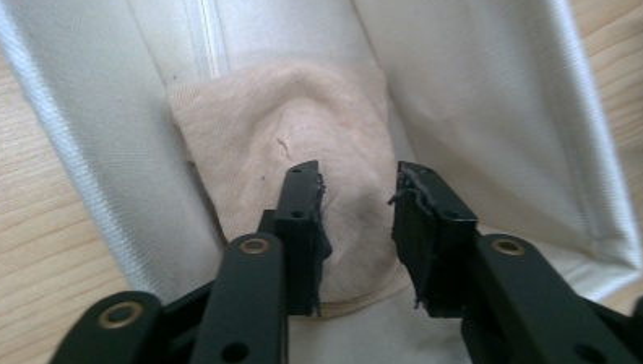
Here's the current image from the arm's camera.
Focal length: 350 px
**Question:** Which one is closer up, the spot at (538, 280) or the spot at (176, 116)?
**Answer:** The spot at (538, 280).

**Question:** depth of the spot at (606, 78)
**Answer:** 20.7 centimetres.

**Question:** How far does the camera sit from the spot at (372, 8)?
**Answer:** 14.9 centimetres.

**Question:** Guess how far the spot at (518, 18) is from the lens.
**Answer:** 8.7 centimetres.

